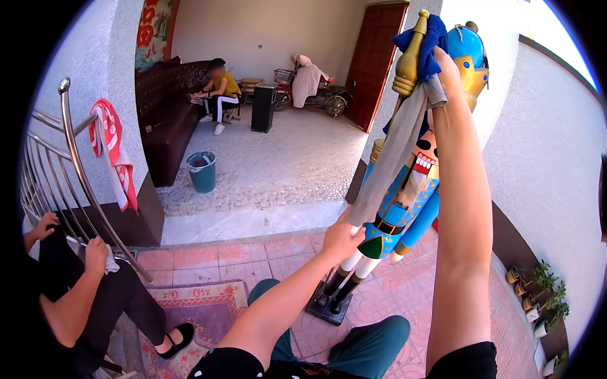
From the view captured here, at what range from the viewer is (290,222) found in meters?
1.32

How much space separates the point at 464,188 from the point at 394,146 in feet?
0.38

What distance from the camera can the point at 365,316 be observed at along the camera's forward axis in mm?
896

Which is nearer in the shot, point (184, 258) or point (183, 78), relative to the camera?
point (184, 258)

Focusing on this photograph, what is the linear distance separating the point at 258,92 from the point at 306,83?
2.782 feet

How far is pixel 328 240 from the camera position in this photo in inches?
16.87

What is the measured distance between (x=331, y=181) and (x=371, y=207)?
146.7cm

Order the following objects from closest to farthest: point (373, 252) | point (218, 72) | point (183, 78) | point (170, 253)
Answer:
point (373, 252) < point (170, 253) < point (218, 72) < point (183, 78)

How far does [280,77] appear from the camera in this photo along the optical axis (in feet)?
8.64

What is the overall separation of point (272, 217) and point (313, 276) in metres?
1.00

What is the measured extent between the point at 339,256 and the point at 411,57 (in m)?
0.39

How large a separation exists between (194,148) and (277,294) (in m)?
2.04

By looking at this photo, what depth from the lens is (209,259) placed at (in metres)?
0.95

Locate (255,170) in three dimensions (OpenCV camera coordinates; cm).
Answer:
(-57.3, -24.1, 170.8)

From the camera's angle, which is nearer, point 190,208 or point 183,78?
point 190,208

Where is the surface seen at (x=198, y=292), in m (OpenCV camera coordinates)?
(-0.623, 0.496, 0.781)

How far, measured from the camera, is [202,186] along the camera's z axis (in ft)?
4.11

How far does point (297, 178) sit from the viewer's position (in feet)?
5.71

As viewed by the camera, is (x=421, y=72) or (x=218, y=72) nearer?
(x=421, y=72)

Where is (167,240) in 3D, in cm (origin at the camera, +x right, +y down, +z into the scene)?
(-96.5, 28.4, 94.7)

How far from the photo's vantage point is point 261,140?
7.053 feet

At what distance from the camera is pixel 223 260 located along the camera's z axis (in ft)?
3.20

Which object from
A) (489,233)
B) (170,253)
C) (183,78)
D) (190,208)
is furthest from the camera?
(183,78)
